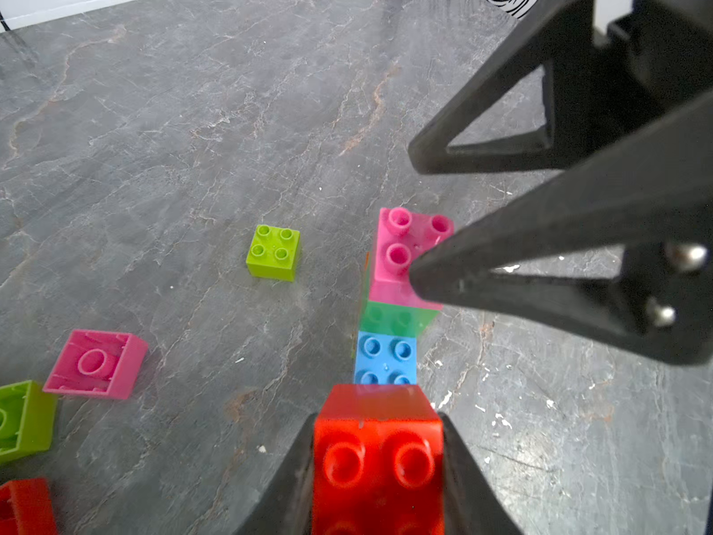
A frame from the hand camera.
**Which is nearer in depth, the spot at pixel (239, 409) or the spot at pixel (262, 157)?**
The spot at pixel (239, 409).

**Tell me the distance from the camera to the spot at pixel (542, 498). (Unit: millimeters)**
180 mm.

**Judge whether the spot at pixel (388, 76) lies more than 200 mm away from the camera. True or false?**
True.

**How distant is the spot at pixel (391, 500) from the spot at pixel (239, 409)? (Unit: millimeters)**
148 mm.

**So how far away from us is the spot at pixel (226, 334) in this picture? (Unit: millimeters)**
210 mm.

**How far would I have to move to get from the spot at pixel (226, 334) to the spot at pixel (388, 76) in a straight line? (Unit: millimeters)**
331 mm.

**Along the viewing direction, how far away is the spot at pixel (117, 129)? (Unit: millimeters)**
285 mm.

